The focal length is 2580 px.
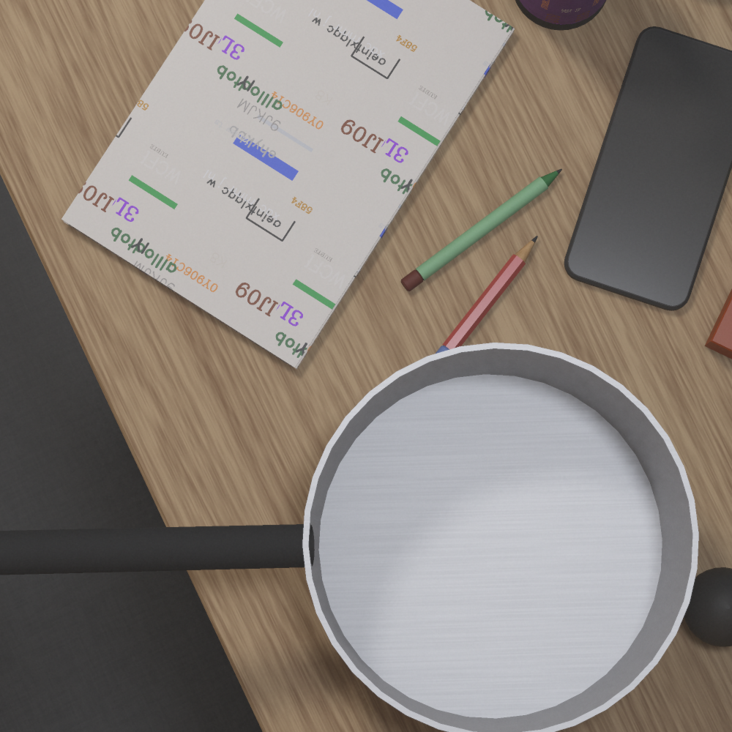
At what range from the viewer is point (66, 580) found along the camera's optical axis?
2.15 m

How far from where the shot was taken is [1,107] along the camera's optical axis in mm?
1440

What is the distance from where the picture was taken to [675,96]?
1432mm

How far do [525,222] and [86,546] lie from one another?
32.2 centimetres

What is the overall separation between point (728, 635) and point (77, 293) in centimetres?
40.2

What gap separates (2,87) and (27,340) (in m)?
0.74

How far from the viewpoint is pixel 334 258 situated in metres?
1.42

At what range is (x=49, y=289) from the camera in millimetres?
2172

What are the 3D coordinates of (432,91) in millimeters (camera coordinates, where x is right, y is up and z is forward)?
(37, 152, 1430)

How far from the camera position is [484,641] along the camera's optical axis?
1.41 metres

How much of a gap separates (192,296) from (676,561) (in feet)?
0.99

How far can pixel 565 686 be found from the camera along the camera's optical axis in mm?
1405

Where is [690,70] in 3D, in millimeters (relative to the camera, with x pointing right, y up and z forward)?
(180, 164, 1433)

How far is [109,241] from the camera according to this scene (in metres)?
1.42
